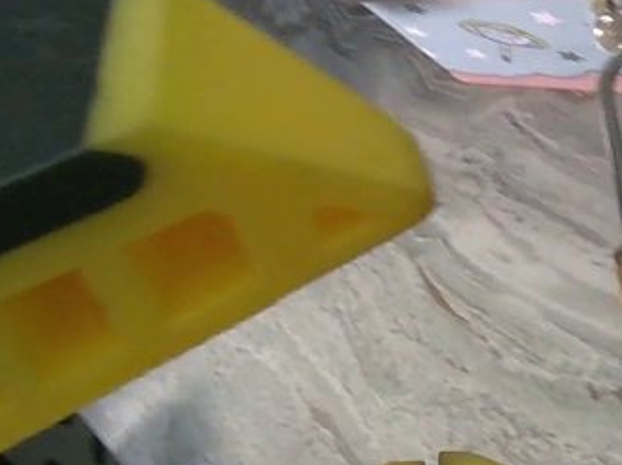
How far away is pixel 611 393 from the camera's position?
18.5cm

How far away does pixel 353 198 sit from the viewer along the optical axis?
7.1cm

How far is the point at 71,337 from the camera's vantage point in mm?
65

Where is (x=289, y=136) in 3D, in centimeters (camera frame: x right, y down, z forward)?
(-0.2, -0.9, 6.9)

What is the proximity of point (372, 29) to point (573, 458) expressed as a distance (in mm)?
164

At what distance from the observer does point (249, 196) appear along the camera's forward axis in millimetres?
66

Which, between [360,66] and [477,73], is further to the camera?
[360,66]

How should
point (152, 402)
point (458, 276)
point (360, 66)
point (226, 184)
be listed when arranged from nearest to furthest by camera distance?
1. point (226, 184)
2. point (458, 276)
3. point (360, 66)
4. point (152, 402)

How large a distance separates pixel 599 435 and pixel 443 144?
4.05 inches

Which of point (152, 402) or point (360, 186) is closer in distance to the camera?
point (360, 186)

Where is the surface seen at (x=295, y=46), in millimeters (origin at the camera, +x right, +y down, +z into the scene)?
(-6, -73, 298)

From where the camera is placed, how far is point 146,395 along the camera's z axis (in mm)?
305

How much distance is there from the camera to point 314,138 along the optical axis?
71 mm

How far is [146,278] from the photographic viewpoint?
6.5 centimetres

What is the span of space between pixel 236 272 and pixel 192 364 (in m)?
0.232

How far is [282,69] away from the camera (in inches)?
2.94

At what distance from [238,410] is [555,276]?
12.6cm

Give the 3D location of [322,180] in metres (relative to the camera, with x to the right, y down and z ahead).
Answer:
(0.001, -0.005, 0.068)

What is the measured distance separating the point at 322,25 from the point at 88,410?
18.5 cm

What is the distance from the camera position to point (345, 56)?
27.8 centimetres

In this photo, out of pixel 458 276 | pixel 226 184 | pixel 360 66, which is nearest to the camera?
pixel 226 184

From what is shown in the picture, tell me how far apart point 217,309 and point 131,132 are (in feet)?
0.056

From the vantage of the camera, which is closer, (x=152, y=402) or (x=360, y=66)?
(x=360, y=66)
